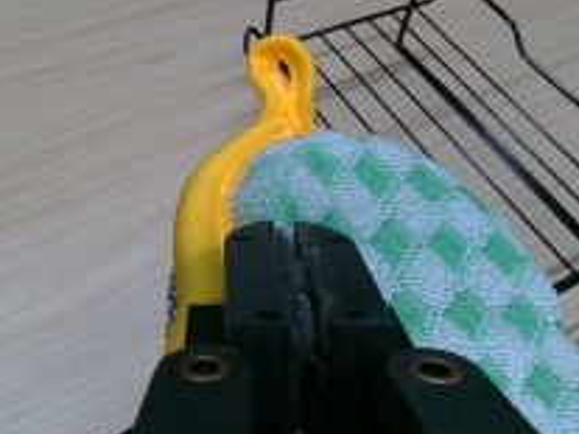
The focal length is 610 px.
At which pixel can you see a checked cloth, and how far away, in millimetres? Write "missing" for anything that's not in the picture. <437, 273>, 135 mm
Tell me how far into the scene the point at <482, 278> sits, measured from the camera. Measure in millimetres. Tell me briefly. It's roughly 139 mm from the lens.
